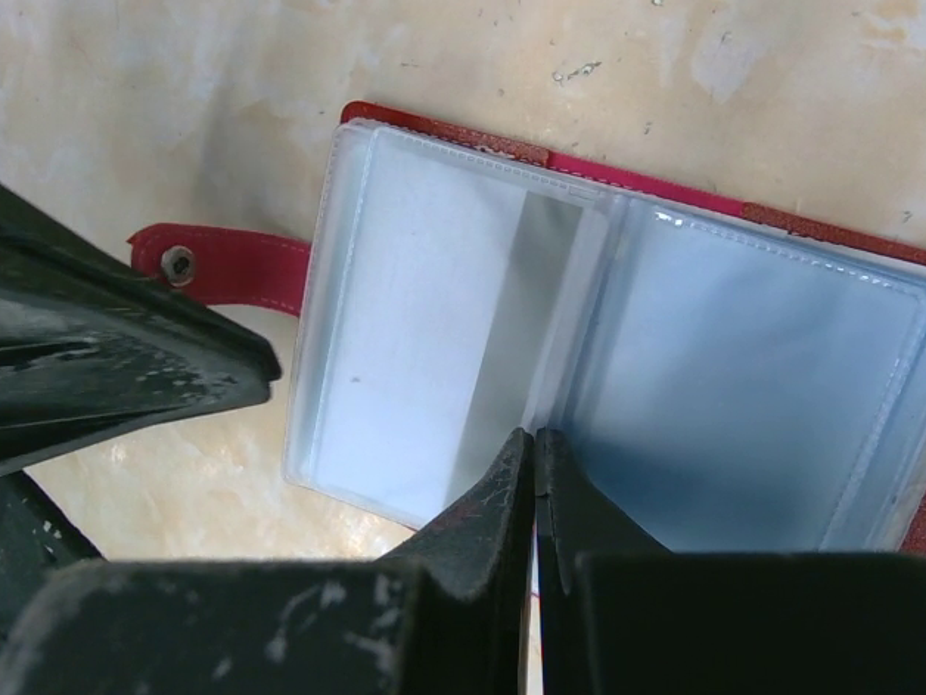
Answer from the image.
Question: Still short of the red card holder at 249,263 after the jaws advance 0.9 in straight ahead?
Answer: Yes

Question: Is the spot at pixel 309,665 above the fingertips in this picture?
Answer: No

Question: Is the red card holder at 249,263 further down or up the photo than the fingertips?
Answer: Up

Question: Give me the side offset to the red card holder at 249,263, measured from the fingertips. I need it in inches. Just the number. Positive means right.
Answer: -3.0

